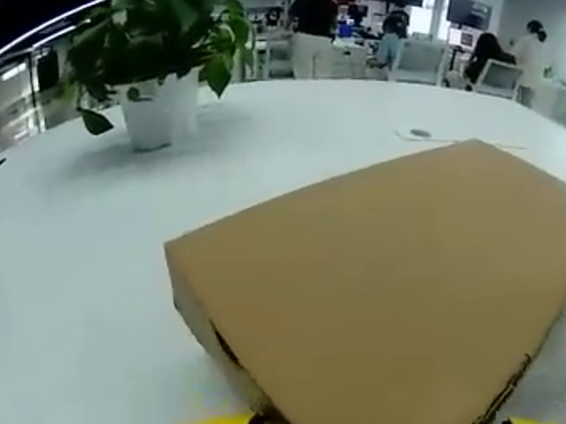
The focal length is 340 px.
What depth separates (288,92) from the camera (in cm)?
86.5

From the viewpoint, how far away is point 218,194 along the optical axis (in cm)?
40.2

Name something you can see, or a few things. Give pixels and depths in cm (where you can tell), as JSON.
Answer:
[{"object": "white table", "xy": [19, 329]}, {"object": "closed brown cardboard shoe box", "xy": [383, 313], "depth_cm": 12.4}, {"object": "white pot", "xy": [158, 118], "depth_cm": 53.5}]

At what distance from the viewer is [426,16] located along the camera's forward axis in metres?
4.493

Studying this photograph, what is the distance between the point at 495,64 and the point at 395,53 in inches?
34.46

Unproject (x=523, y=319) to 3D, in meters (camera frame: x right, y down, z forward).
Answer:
(0.105, 0.046, 0.114)

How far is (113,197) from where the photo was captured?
0.428 meters

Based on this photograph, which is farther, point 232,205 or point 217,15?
point 217,15

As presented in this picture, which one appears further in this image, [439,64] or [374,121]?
[439,64]

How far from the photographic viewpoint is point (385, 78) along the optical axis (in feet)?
8.537

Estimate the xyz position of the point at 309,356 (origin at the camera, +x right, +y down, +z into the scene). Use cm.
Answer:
(0.8, 5.1, 11.2)

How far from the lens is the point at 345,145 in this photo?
1.703 feet

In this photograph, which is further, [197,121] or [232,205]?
[197,121]

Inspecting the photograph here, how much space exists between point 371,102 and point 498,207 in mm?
649

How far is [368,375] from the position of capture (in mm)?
103

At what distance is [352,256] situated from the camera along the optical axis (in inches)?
5.79

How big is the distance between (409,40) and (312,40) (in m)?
0.780

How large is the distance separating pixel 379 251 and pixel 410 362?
5.7 centimetres
